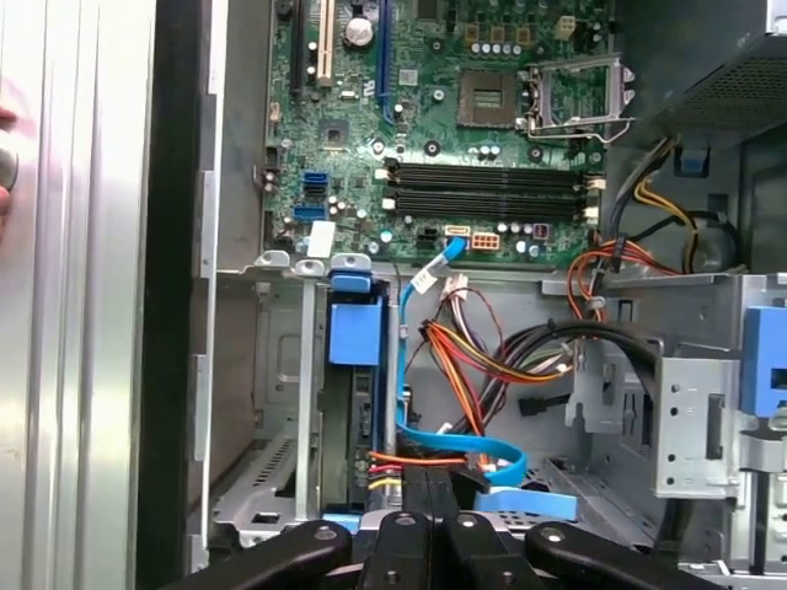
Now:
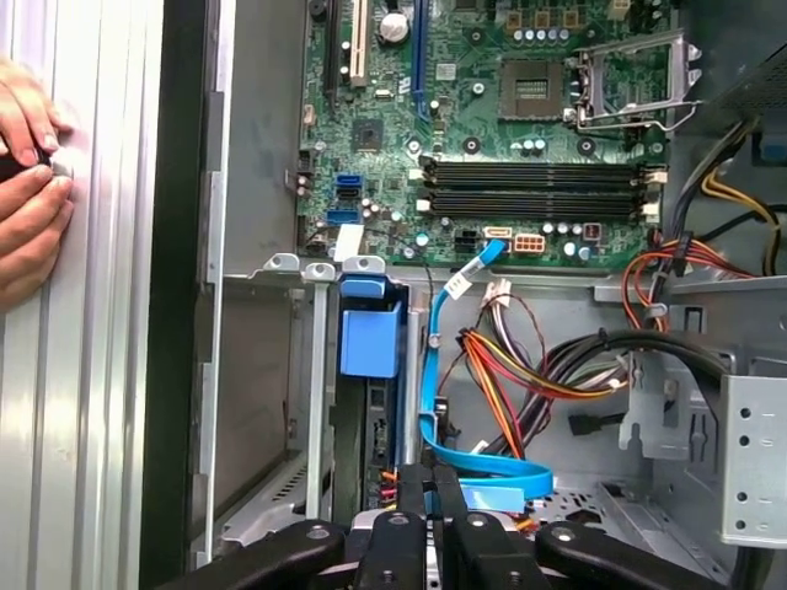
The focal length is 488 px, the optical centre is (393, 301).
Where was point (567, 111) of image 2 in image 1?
[519, 120]
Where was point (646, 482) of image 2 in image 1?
[584, 455]
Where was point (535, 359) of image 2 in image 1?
[491, 347]
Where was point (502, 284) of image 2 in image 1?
[460, 279]
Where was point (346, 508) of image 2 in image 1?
[333, 487]
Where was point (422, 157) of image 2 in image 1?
[387, 158]
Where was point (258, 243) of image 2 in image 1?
[232, 238]
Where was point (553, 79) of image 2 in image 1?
[507, 90]
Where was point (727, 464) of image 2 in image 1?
[660, 431]
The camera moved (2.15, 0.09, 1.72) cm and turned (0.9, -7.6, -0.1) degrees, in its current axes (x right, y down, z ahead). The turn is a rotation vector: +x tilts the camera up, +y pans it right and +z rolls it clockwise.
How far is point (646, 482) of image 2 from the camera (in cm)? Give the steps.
Match in image 1: (584, 455)
Lens distortion: small
Without the rotation = (584, 455) rotated by (-0.9, 7.6, 0.1) degrees = (664, 474)
Parallax in x = 664 − 646 = 18 px
Pixels from centre = 664 − 393 = 271 px
Depth = (focal length × move right − pixels from centre × move ahead) ÷ parallax = (488 × 2.15 − 271 × 1.72) ÷ 18 = (1049.2 − 466.12) ÷ 18 = 583.08 ÷ 18 = 32.4 cm
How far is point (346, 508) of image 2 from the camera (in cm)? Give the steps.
Match in image 1: (333, 487)
Lens distortion: small
Without the rotation = (333, 487) rotated by (-0.9, 7.6, 0.1) degrees = (398, 494)
Parallax in x = 398 − 346 = 52 px
Pixels from centre = 398 − 393 = 5 px
Depth = (focal length × move right − pixels from centre × move ahead) ÷ parallax = (488 × 2.15 − 5 × 1.72) ÷ 52 = (1049.2 − 8.6) ÷ 52 = 1040.6 ÷ 52 = 20.0 cm
